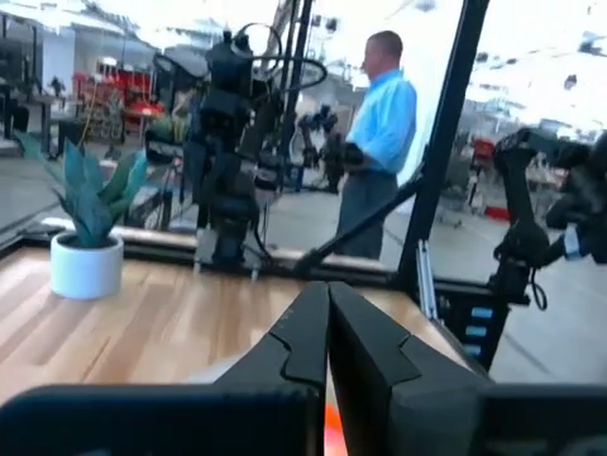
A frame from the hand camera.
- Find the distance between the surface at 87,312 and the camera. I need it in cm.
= 54.4
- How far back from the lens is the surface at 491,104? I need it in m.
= 4.130
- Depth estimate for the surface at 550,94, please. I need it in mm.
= 4002
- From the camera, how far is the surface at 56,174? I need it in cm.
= 55.8
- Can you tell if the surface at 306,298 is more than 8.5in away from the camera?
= no
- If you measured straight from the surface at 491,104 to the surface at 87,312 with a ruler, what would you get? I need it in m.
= 4.406
